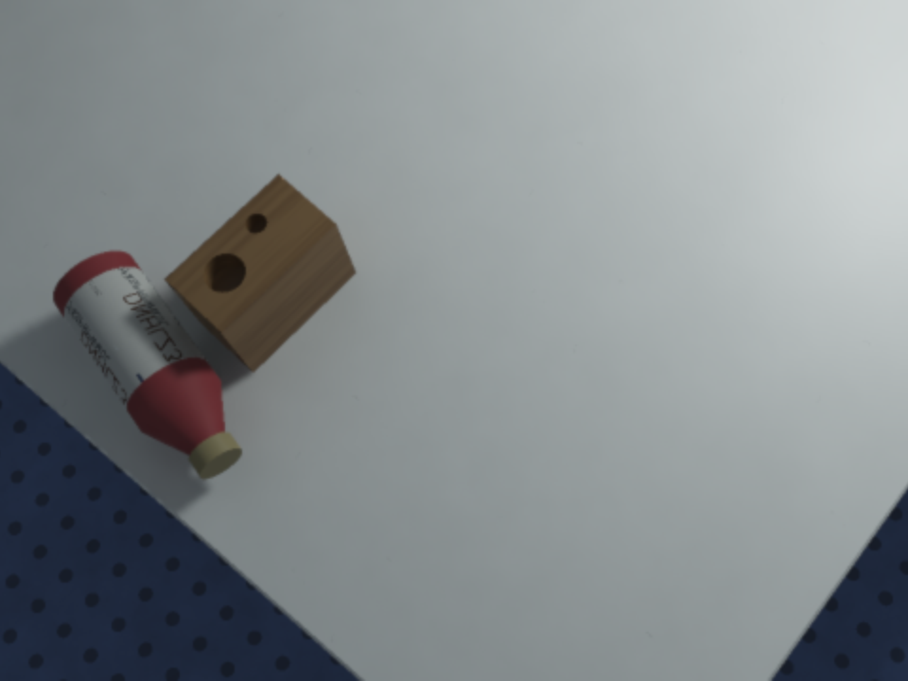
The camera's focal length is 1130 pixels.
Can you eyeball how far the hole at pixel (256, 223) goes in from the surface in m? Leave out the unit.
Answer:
0.012
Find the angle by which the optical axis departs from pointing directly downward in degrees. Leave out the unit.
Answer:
20
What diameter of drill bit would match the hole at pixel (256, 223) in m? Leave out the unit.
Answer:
0.014
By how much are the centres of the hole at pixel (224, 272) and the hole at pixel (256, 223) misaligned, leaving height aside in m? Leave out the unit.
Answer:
0.037
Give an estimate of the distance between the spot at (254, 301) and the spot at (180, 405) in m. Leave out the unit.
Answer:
0.078
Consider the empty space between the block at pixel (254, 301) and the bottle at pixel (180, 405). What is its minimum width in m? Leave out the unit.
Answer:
0.010
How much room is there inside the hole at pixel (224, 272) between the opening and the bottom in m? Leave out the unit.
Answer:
0.019
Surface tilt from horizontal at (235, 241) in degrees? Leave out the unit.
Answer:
0
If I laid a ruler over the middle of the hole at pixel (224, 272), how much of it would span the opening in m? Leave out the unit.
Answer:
0.026
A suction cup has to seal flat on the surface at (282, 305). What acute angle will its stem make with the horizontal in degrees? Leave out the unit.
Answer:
0
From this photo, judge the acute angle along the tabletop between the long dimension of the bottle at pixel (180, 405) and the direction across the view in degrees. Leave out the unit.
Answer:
53
